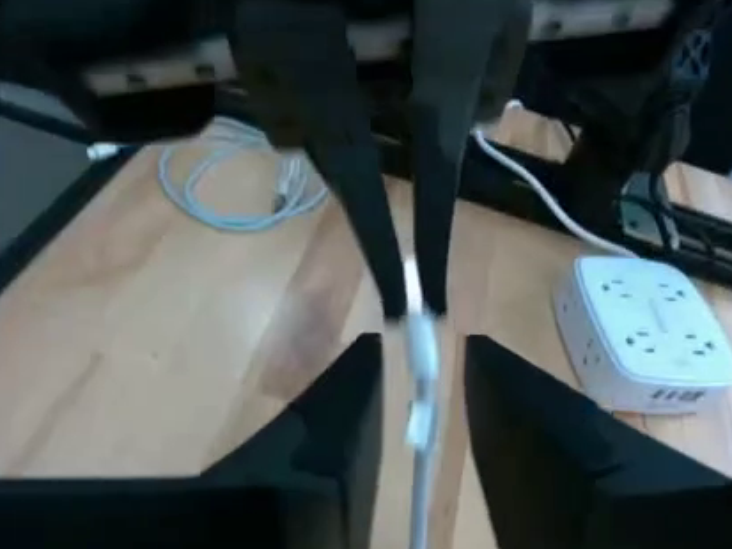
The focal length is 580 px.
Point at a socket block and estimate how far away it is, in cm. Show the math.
Pixel: (646, 330)
Edges: (559, 334), (725, 334)
Apparent size = 725 − 559 = 166 px
Physical size ≈ 11.2 cm
Depth = focal length × physical size / apparent size = 580 × 11.2 / 166 = 39.1 cm
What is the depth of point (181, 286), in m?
0.38
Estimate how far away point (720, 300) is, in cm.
48.4
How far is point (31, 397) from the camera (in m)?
0.30
